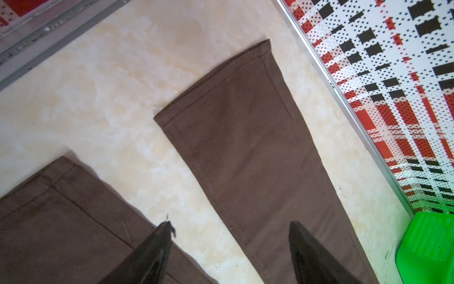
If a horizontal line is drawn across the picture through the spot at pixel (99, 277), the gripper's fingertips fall above it.
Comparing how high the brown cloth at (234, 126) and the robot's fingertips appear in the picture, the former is higher.
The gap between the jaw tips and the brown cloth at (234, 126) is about 17 cm.
